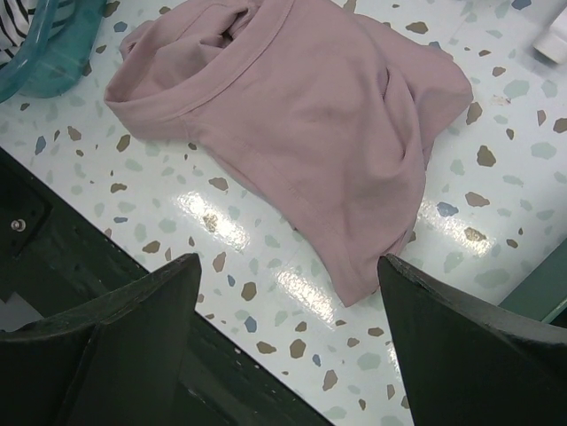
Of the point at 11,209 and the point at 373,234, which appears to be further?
the point at 11,209

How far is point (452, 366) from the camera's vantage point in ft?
0.262

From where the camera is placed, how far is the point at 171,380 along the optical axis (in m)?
0.113

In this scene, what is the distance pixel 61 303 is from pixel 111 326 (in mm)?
356

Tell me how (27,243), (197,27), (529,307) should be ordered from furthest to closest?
(27,243) > (197,27) > (529,307)

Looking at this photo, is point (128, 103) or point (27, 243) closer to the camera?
point (128, 103)

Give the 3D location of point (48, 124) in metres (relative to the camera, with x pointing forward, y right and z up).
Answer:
(0.377, -0.265, 0.102)

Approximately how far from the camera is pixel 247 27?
0.289 m

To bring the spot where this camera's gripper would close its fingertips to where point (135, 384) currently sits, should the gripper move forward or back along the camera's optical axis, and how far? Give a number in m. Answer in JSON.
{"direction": "back", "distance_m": 0.062}

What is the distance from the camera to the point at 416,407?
103mm

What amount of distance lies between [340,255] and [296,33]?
7.59 inches

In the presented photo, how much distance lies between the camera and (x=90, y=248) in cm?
36.2

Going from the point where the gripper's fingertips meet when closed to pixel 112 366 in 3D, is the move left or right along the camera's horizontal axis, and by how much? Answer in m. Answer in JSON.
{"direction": "left", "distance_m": 0.038}

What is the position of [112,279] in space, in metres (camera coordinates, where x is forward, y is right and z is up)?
(0.356, -0.183, -0.062)

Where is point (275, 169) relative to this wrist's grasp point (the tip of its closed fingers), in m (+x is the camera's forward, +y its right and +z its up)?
(0.161, -0.012, 0.061)

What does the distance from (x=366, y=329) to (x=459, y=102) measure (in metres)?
0.209

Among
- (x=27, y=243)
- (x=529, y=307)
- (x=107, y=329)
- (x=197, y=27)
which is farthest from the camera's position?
(x=27, y=243)

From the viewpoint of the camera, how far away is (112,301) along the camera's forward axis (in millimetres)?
90

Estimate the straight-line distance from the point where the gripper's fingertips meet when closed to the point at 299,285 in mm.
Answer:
183

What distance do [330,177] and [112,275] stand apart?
0.795 ft

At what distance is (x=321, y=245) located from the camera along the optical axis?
1.018 ft

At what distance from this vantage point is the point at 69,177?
37.1cm

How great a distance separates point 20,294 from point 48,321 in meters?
0.381

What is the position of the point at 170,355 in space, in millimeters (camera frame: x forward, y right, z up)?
(111, -39, -44)

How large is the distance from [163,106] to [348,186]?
0.178 m

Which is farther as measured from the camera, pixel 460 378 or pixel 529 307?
pixel 529 307

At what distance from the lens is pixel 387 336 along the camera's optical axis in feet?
1.025
